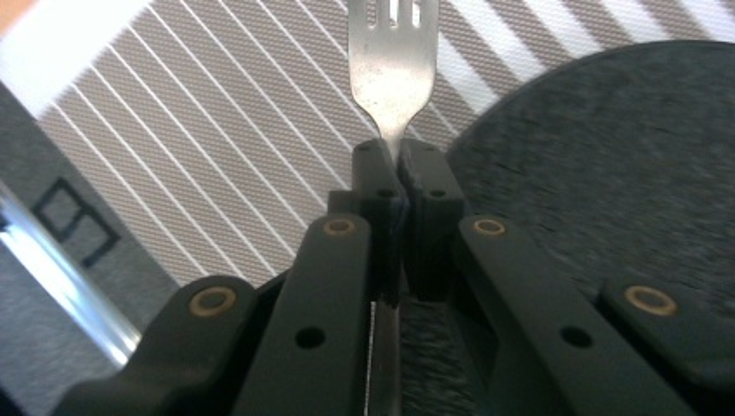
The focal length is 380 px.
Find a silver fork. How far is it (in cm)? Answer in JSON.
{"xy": [390, 47], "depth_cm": 11.5}
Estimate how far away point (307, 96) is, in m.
0.162
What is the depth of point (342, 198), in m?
0.096
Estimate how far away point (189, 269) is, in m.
0.172
